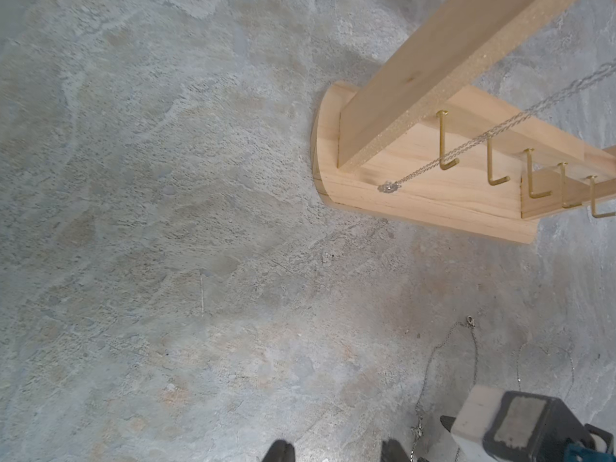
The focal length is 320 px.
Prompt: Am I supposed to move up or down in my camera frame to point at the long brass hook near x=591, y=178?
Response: Up.

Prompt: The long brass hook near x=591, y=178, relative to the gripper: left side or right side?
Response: Right.

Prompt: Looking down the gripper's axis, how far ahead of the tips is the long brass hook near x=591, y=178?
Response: 7.6 in.

